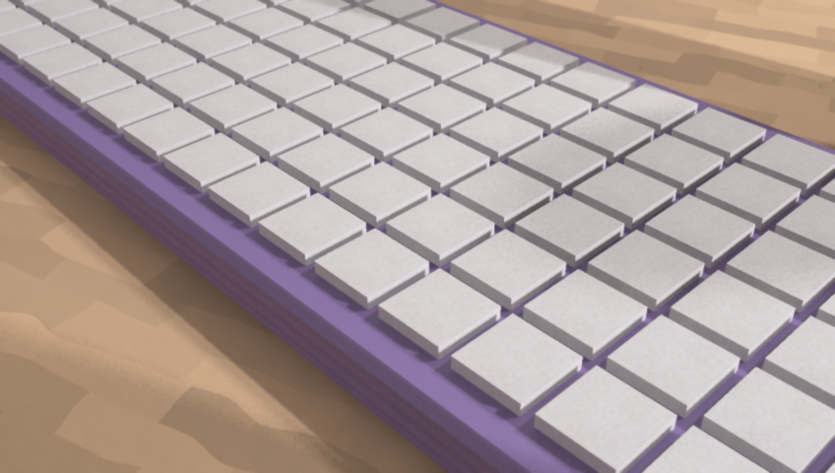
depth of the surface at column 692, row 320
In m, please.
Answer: 0.167 meters
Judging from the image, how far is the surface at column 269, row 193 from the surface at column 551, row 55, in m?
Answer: 0.099 meters
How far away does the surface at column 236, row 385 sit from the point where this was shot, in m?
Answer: 0.178 meters
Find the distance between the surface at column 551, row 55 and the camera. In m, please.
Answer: 0.259 meters
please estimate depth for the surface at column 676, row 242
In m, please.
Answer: 0.187 meters
